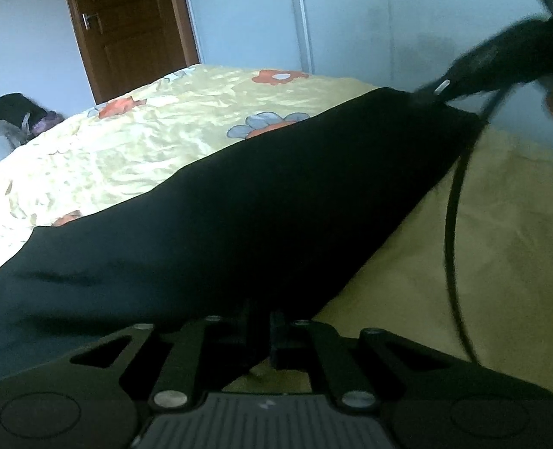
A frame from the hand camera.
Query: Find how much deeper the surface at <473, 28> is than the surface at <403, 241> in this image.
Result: 27.0 centimeters.
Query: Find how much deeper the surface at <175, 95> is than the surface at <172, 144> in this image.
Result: 16.6 centimeters.
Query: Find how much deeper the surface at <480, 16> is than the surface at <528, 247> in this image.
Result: 27.0 centimeters.
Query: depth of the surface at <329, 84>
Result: 45.3 centimeters.
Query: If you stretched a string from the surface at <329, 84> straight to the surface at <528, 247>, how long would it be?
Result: 37.8 centimeters.
